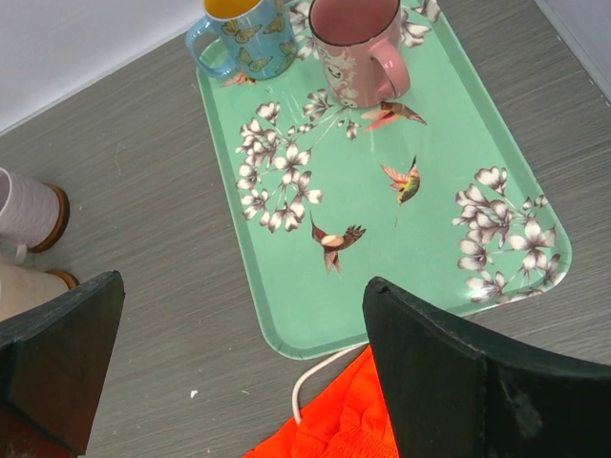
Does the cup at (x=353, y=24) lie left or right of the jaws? Right
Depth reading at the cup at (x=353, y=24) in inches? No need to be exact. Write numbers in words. Sixteen inches
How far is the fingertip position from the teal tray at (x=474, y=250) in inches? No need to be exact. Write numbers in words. Fourteen inches
